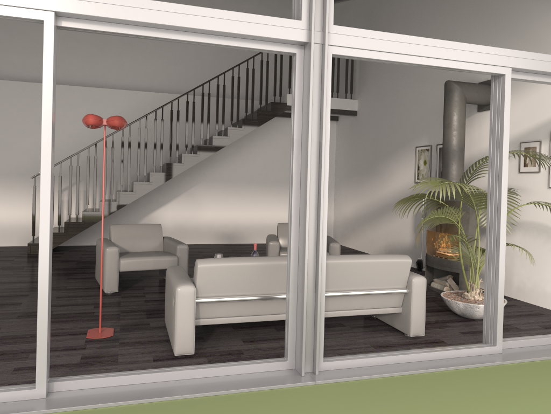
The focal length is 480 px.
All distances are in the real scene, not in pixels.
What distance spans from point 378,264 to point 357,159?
5841mm

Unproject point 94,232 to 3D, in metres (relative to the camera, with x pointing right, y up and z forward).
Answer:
(-3.46, -0.84, 9.11)

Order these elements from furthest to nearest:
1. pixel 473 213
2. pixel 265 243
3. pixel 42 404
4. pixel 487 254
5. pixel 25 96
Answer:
pixel 265 243, pixel 25 96, pixel 473 213, pixel 487 254, pixel 42 404

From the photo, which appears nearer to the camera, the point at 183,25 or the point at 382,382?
the point at 183,25

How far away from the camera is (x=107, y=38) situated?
10.1 m

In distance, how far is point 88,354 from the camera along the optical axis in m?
3.47

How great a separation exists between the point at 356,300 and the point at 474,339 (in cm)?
109

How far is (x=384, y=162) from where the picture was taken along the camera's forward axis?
8556mm

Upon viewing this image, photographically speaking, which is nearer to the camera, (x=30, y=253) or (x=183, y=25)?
(x=183, y=25)

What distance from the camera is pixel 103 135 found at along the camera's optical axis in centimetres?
913

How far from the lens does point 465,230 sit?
18.3 feet

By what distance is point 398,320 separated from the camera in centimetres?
417

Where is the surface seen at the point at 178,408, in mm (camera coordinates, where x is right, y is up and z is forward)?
(-546, -1240, 2695)

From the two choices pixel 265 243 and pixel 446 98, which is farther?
pixel 265 243

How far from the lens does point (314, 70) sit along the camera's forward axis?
3.18m

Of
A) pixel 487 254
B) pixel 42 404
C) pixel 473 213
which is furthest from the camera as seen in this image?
pixel 473 213

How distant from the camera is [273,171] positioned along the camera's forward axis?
400 inches

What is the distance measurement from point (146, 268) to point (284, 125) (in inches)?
221

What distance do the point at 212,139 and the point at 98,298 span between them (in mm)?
4309

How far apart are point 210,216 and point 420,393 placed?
7.19 m

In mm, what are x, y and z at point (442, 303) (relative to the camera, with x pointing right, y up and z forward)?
(1856, -1276, 5315)

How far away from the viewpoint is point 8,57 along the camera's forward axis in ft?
31.2

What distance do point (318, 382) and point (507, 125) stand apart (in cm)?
236
